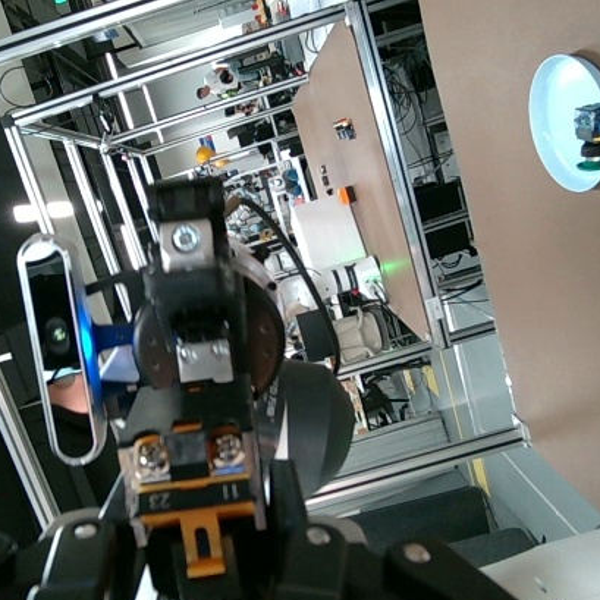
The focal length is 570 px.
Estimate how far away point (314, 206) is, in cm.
287.9
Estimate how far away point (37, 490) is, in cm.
136.8
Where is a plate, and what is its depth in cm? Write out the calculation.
Location: (568, 82)
Edges: (575, 56), (575, 191)
Span in pixels = 191 - 56 = 135 px
True span ≈ 18.0 cm
Depth = focal length × true span / span in pixels = 570 × 18.0 / 135 = 76.0 cm
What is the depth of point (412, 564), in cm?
10.5
